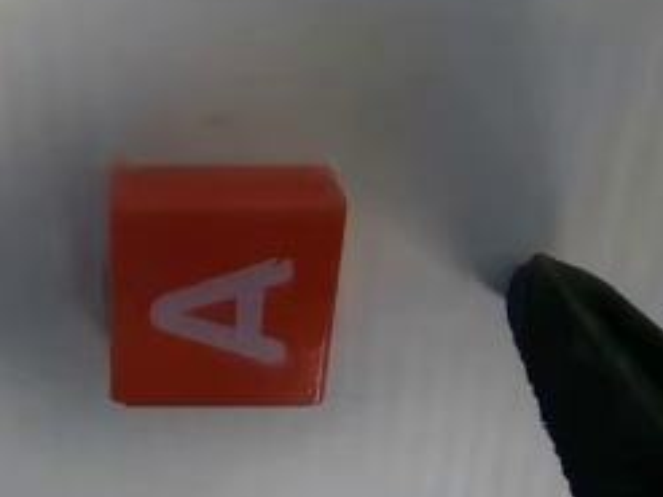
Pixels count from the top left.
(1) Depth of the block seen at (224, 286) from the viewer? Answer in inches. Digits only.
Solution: 4.2
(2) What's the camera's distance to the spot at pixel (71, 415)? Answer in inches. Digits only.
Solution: 5.1
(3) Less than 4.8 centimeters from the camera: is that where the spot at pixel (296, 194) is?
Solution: no
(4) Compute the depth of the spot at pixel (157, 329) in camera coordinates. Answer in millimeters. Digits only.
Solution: 108
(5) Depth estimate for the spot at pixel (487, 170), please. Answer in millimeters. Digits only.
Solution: 127
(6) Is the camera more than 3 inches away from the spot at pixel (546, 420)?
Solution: yes
